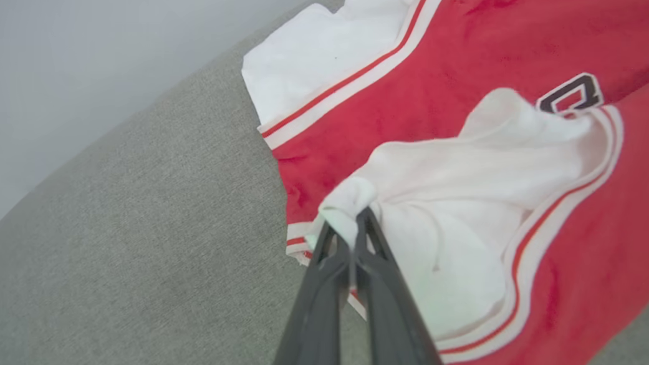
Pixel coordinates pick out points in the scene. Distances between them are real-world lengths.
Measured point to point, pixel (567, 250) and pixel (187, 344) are 24.6 cm apart.
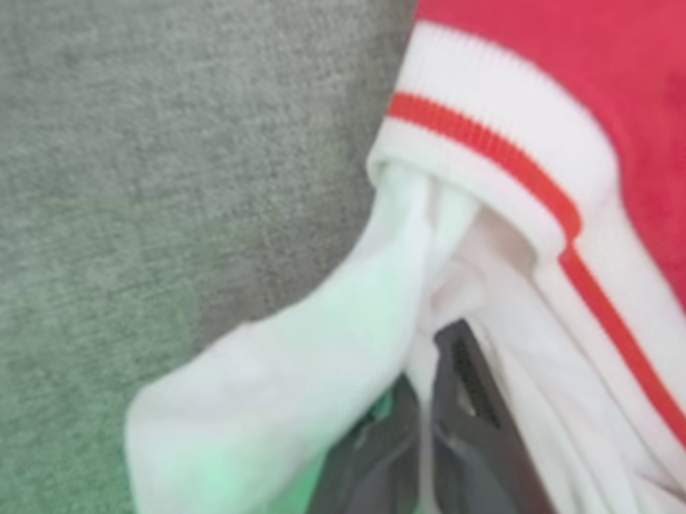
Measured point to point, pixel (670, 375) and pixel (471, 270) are 4.1 cm apart.
